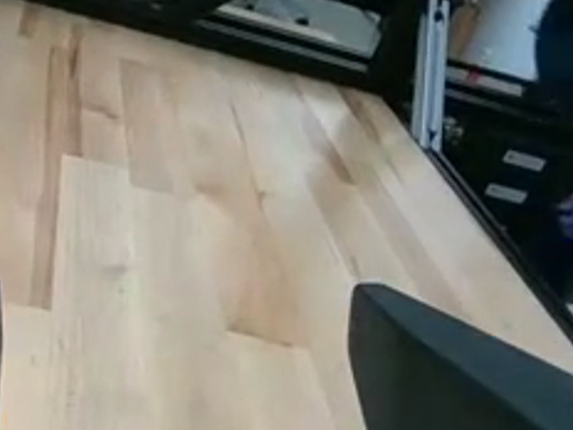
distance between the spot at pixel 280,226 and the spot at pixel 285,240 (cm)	1.6
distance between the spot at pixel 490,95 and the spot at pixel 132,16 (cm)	34.6
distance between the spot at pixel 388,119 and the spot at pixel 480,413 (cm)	66.2
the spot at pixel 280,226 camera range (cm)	49.0
